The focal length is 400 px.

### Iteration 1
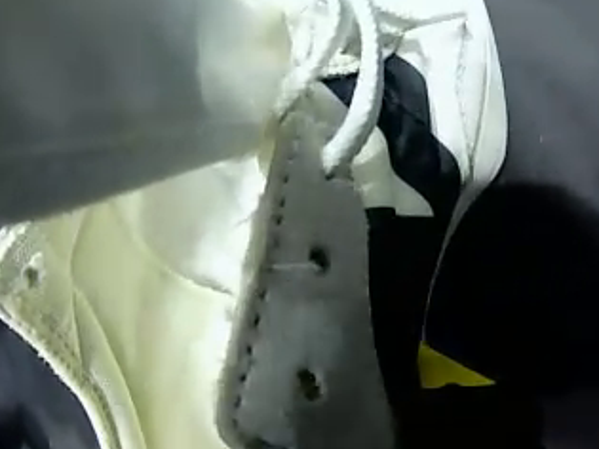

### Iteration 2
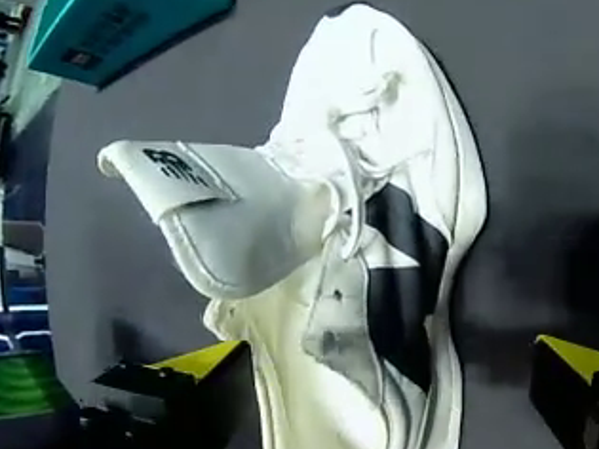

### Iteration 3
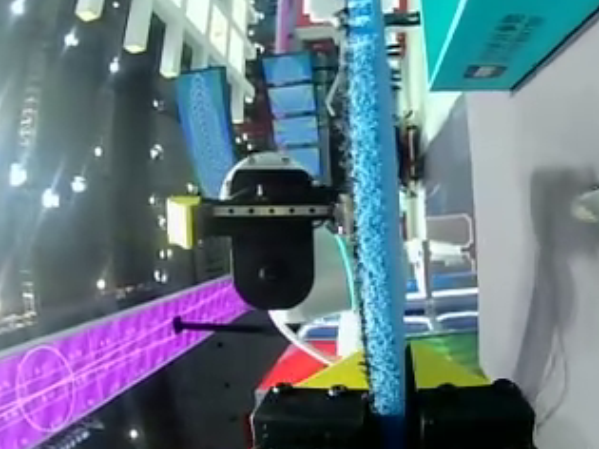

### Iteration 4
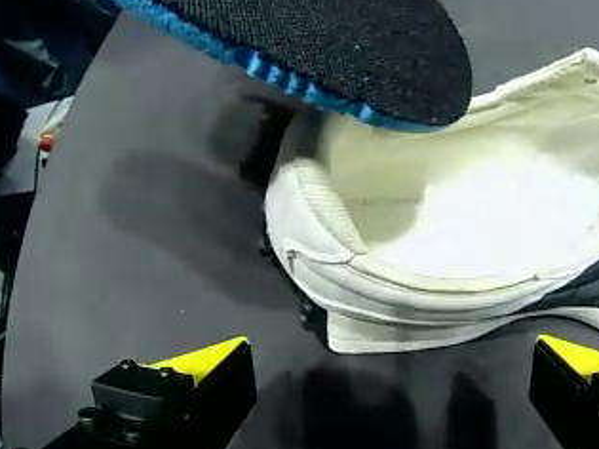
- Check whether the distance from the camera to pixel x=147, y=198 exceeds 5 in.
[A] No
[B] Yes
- [B] Yes
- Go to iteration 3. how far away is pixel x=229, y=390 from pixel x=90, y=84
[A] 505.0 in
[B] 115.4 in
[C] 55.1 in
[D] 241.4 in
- [D] 241.4 in
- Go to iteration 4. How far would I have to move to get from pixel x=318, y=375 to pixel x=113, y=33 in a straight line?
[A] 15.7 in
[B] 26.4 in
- [A] 15.7 in
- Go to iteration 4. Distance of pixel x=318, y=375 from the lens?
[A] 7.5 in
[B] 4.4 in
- [A] 7.5 in
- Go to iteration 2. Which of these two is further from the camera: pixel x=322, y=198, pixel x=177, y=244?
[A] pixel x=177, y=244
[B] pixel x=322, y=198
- [B] pixel x=322, y=198
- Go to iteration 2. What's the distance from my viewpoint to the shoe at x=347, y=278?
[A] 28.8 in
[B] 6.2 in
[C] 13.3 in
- [B] 6.2 in
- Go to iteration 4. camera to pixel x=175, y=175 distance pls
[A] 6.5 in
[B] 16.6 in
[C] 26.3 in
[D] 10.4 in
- [D] 10.4 in
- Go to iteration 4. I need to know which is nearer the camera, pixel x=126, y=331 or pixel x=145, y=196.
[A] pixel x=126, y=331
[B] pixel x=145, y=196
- [A] pixel x=126, y=331
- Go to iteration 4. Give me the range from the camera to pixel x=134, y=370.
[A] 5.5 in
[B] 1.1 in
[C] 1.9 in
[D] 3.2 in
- [D] 3.2 in
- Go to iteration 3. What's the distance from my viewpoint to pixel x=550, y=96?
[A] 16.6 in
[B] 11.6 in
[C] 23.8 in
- [A] 16.6 in
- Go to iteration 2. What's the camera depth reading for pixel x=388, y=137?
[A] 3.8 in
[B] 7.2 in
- [B] 7.2 in
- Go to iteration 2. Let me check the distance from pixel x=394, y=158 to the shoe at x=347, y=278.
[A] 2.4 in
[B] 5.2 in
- [A] 2.4 in
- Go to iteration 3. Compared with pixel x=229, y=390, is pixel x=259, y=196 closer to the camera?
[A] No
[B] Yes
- [B] Yes
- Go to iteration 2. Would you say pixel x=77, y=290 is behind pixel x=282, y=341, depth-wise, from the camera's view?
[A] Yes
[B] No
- [A] Yes
